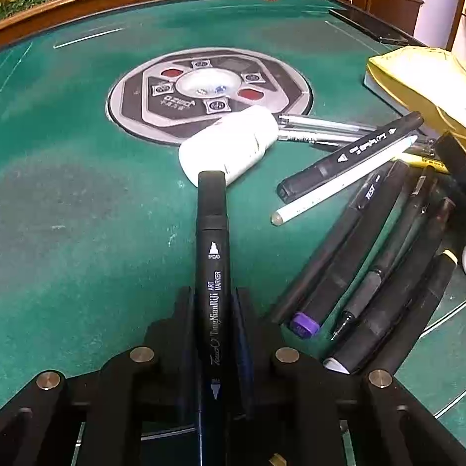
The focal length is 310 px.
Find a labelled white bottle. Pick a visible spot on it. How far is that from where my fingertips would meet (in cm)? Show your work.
Where the fingertips would meet: at (208, 295), depth ≈ 13.1 cm
Labelled white bottle: at (232, 144), depth ≈ 16.9 cm
Ahead = object depth − fingertip depth = 16.9 − 13.1 = 3.8 cm
Right of the fingertips ≈ 1.3 cm
Down from the fingertips ≈ -7.5 cm
Distance = √(ahead² + right² + down²) = √(3.8² + 1.3² + (-7.5)²) = 8.5 cm
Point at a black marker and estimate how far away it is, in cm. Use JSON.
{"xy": [353, 153], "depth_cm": 17.9}
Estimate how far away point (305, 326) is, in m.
0.12
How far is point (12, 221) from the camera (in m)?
0.18
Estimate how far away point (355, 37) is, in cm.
38.3
